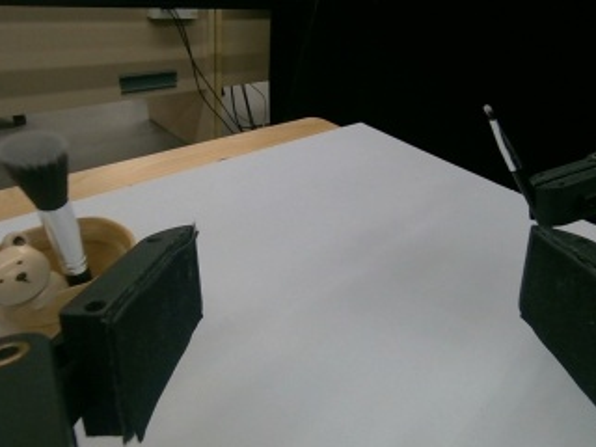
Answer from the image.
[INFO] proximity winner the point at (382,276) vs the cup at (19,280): The cup at (19,280).
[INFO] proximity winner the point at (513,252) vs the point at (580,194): The point at (580,194).
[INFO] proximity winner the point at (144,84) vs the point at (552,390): The point at (552,390).
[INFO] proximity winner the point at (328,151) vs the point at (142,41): The point at (328,151).
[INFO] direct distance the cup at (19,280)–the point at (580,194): 275 mm.
